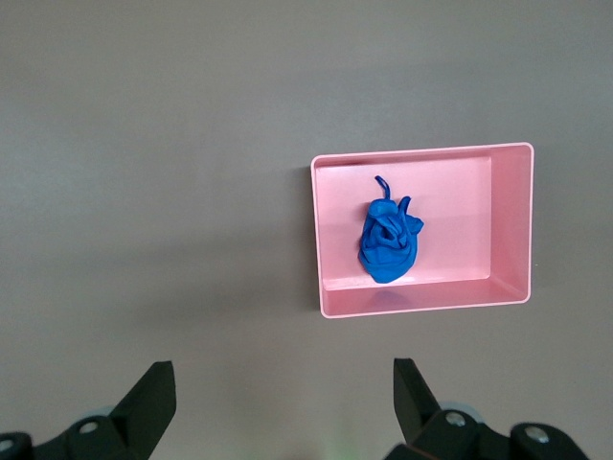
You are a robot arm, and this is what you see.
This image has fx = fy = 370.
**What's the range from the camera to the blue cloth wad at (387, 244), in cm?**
That's 60.2 centimeters.

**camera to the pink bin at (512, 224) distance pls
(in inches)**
About 23.1 inches.

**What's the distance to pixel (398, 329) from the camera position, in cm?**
Approximately 66.9 centimeters.

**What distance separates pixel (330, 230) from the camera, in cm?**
Pixel (330, 230) sits about 64.1 centimeters away.

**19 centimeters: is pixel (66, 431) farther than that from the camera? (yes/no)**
No

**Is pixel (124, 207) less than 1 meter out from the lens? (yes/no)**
Yes

